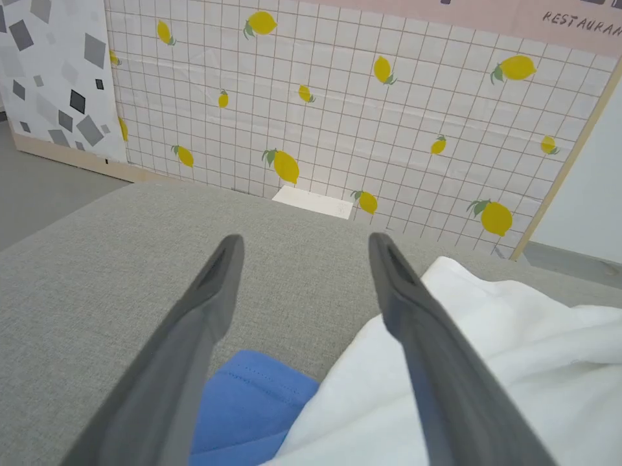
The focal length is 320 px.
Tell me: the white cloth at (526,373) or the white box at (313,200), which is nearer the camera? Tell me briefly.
The white cloth, it seems.
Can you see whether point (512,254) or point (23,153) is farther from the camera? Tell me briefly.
Point (23,153).
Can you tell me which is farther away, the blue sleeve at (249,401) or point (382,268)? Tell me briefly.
The blue sleeve at (249,401).
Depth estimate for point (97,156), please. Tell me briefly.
Roughly 1.055m.
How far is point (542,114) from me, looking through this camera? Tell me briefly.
Roughly 0.705m from the viewpoint.
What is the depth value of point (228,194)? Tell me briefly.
That's 0.424m.
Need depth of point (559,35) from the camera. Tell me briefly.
The depth is 0.631m.
